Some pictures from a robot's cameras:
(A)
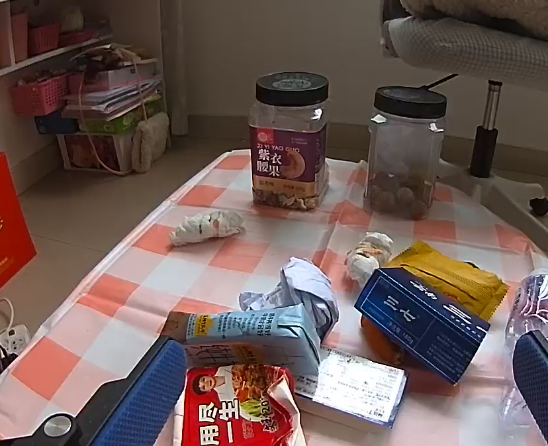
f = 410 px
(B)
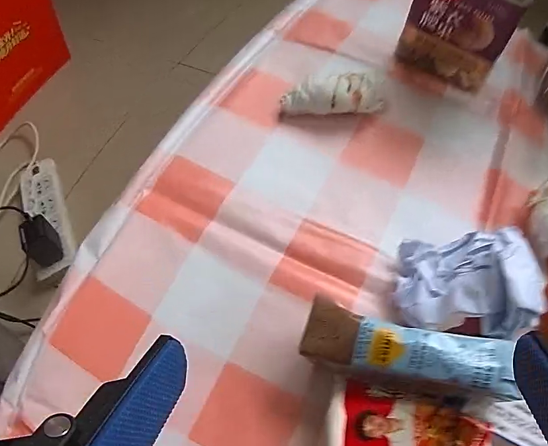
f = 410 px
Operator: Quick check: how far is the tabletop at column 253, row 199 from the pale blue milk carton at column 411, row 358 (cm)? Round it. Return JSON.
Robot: {"estimate_cm": 16}
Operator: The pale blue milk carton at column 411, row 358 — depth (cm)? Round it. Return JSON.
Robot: {"estimate_cm": 18}
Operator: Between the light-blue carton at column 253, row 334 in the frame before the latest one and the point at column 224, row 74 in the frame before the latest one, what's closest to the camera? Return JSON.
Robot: {"estimate": "light-blue carton at column 253, row 334 in the frame before the latest one"}
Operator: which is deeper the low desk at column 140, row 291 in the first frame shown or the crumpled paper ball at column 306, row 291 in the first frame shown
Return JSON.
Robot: {"estimate": "low desk"}
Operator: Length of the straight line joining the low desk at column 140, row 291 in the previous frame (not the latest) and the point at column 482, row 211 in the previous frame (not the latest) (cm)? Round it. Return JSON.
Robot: {"estimate_cm": 46}
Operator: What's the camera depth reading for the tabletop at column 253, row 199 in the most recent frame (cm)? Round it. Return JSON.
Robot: {"estimate_cm": 29}
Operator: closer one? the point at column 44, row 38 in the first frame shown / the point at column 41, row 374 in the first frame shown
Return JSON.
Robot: {"estimate": "point at column 41, row 374 in the first frame shown"}
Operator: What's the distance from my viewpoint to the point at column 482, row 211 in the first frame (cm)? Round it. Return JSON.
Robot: {"estimate_cm": 53}
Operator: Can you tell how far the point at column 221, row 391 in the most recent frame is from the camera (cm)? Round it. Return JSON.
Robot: {"estimate_cm": 23}
